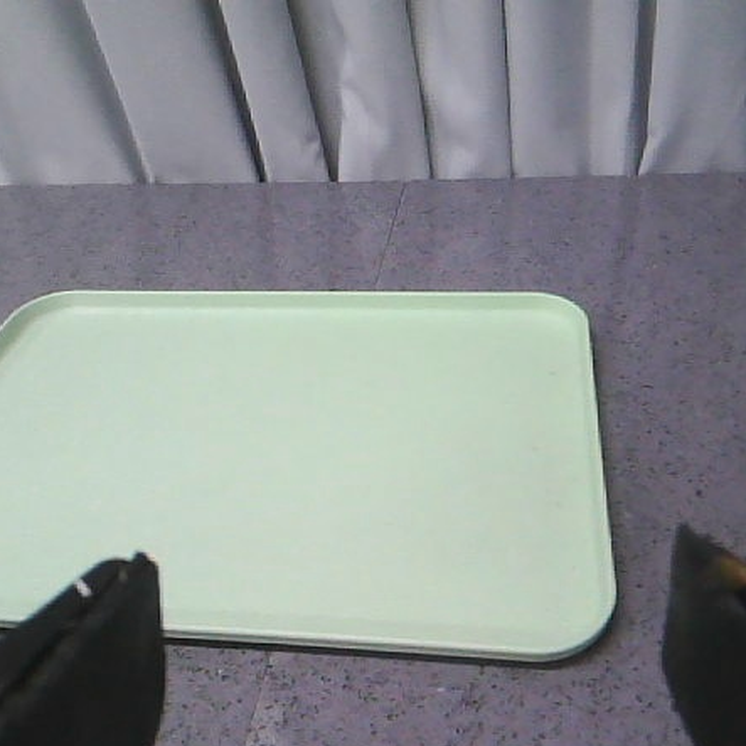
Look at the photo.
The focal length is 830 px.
Input: Operator check: the light green tray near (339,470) left or right of TCP? Answer in a sentence.
Output: To bring the tool in line with the light green tray, nudge it left.
Input: Compute the depth of the light green tray in camera coordinates. Answer in a sentence.
Output: Seen from the camera, the light green tray lies at a depth of 43 centimetres.
